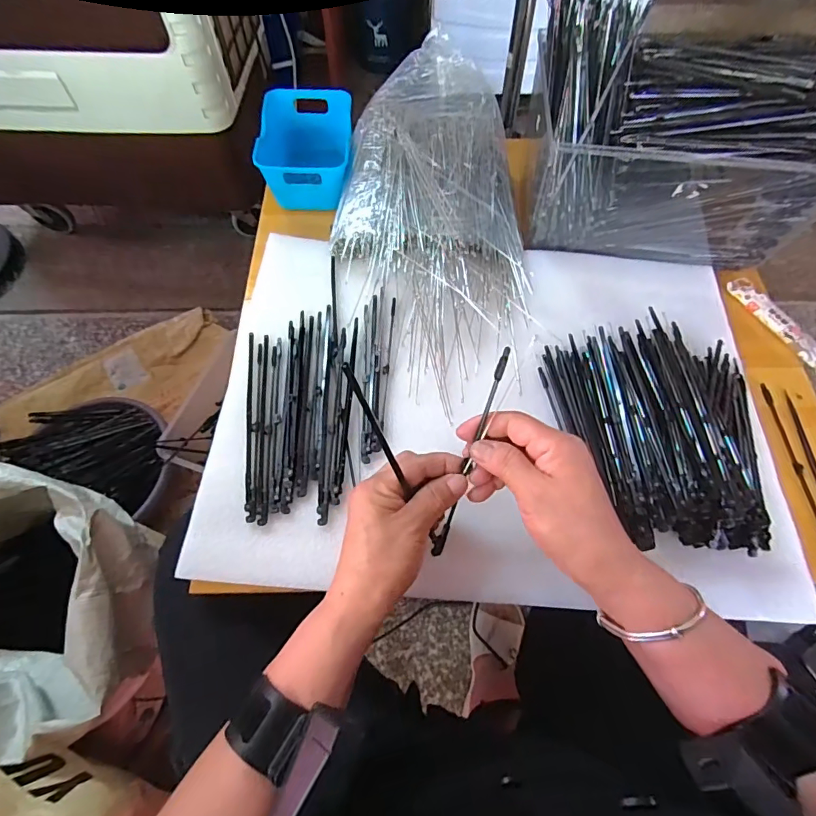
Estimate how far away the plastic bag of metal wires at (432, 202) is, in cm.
48.3
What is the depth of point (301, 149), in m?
0.524
